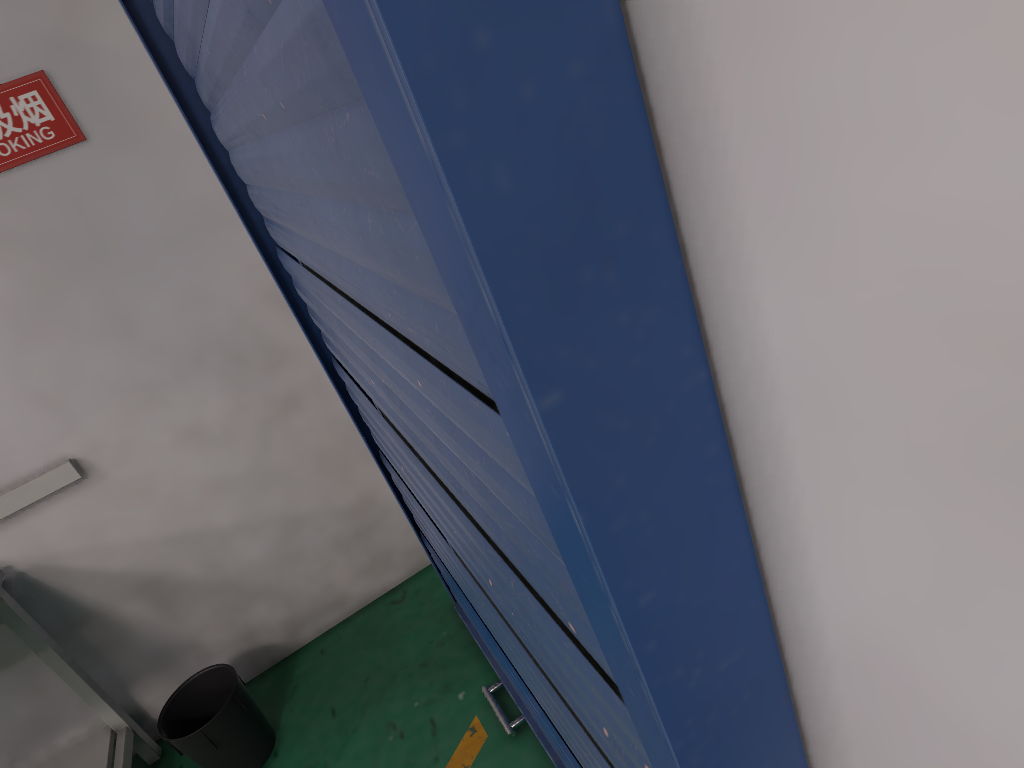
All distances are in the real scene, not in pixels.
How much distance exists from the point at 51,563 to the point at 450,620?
119.6 cm

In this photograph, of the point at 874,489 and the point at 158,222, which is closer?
the point at 874,489

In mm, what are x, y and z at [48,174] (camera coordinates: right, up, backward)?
(-1165, 526, -1652)

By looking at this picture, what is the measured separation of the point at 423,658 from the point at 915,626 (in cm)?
203.5

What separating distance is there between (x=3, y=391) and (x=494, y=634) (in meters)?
1.434

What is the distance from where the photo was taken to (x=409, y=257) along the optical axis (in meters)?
0.522

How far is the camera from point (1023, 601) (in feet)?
0.699

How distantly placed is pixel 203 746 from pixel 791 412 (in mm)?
2089

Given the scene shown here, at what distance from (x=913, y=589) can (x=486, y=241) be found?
0.699 ft

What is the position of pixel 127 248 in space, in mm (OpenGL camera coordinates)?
(-1035, 365, -1770)

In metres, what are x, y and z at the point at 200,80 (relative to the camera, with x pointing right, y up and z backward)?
(-0.631, 0.615, -1.332)

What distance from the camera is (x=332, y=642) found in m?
2.304

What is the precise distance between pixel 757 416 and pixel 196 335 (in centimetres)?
191.7

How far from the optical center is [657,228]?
0.264 m

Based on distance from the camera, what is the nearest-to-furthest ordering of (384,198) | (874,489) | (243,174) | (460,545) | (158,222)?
(874,489)
(384,198)
(460,545)
(243,174)
(158,222)

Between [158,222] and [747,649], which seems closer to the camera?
[747,649]

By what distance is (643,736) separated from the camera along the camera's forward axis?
0.423 meters

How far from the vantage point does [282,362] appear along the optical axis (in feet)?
6.670

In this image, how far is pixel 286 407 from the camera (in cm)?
207.7

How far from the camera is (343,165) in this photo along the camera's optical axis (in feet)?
1.836

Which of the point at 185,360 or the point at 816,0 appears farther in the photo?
the point at 185,360

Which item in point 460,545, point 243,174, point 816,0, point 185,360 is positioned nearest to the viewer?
point 816,0

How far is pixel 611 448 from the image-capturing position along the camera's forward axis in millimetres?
286
